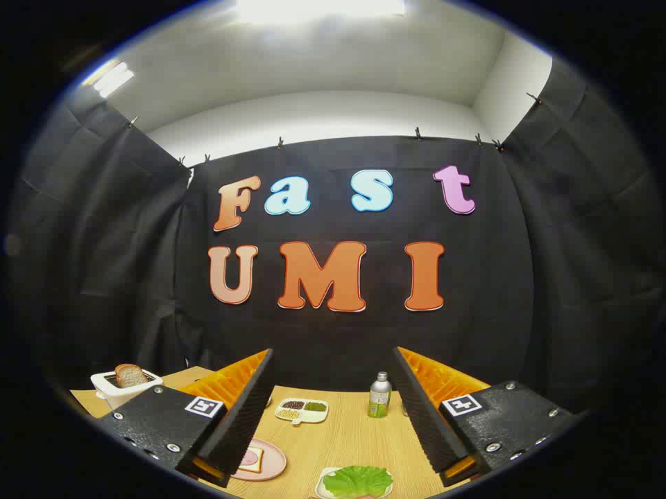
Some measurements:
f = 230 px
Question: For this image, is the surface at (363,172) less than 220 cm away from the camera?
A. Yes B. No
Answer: A

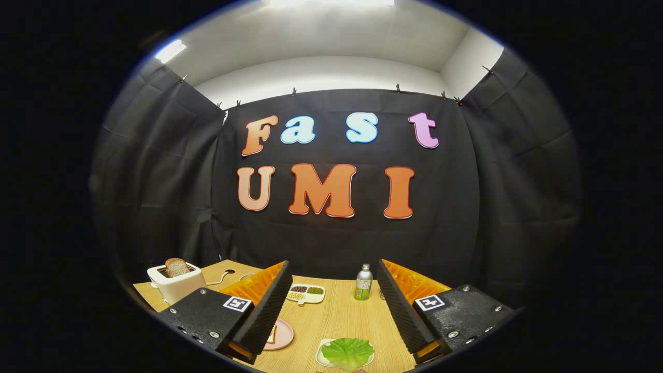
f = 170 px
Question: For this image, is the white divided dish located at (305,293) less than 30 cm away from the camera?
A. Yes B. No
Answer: B

